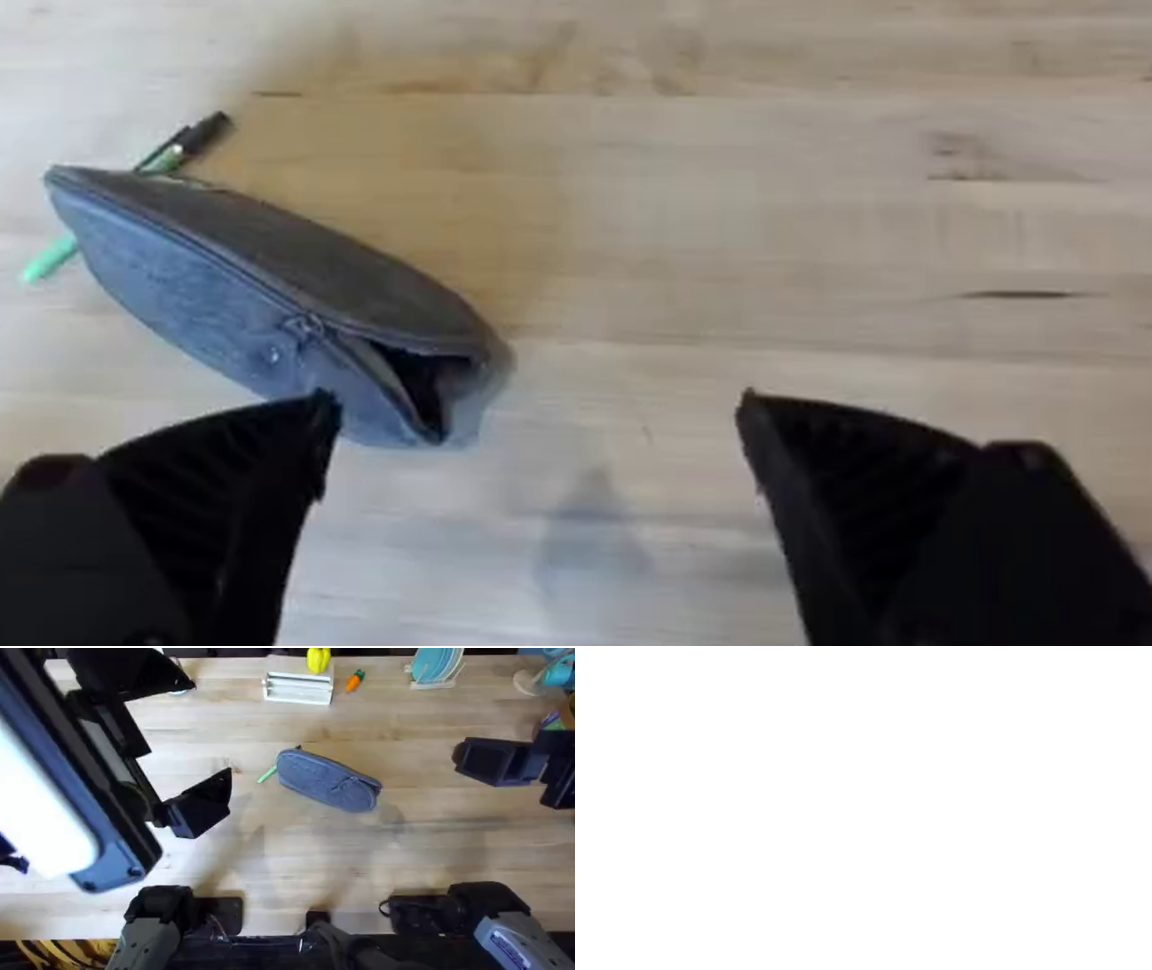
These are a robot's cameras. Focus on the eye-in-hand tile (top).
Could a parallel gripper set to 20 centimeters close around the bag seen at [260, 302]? yep
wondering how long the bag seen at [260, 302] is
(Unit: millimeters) It measures roughly 226 millimeters.
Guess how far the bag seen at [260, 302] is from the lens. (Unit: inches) The bag seen at [260, 302] sits about 15.9 inches away.
